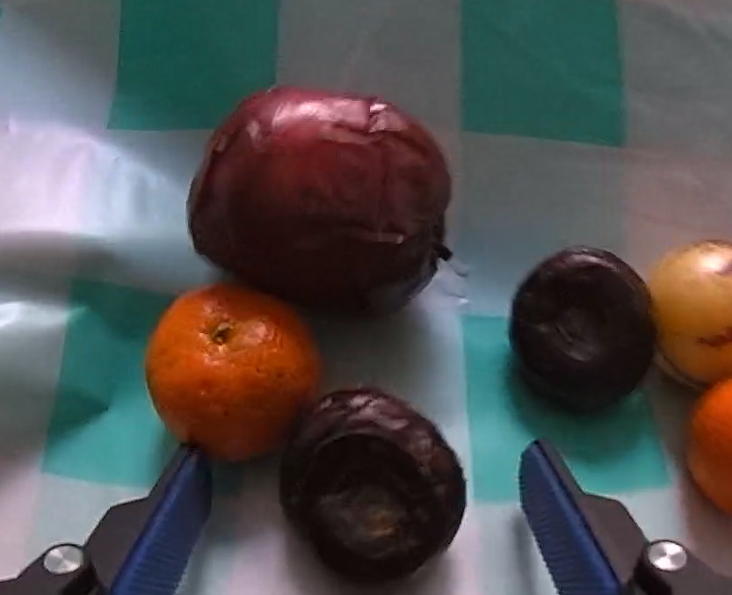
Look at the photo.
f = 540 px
What distance separates point x=585, y=279 from the camera?
(1) 5.0 inches (2) 2.6 inches (3) 9.5 inches (4) 18.0 inches
1
What distance separates point x=452, y=161 from the camera?
(1) 6.1 inches (2) 11.1 inches
1
What distance separates point x=493, y=401 from the camera?
(1) 5.5 inches (2) 3.2 inches (3) 1.9 inches
1
What distance separates point x=75, y=210 from the camera?
(1) 3.7 inches (2) 5.3 inches
2
